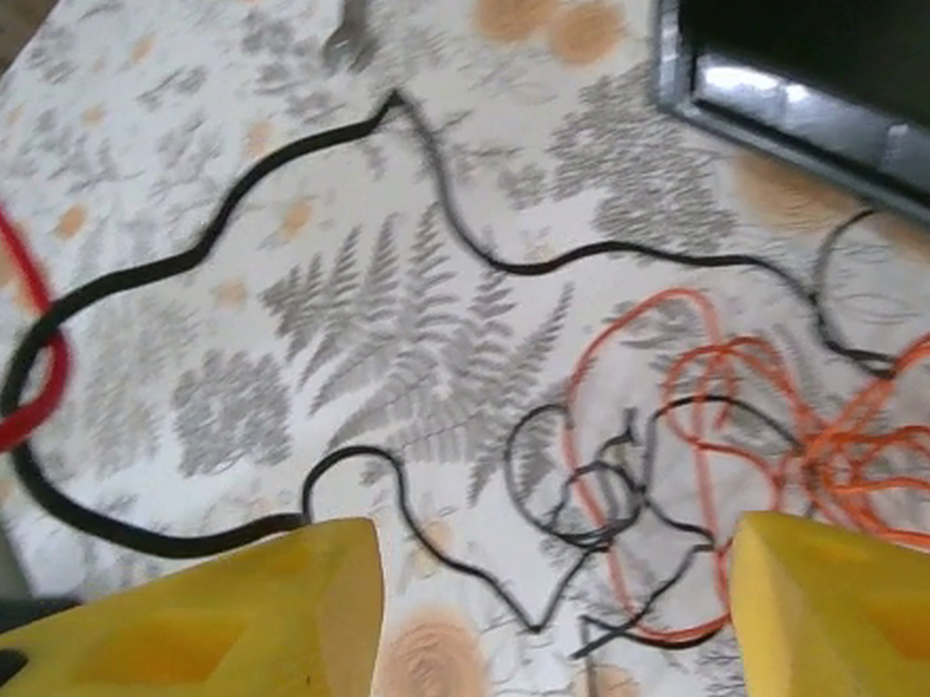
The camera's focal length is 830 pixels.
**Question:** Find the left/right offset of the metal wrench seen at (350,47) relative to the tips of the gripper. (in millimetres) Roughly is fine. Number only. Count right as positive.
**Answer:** -88

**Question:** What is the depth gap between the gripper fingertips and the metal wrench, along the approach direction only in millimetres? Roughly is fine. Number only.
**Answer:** 310

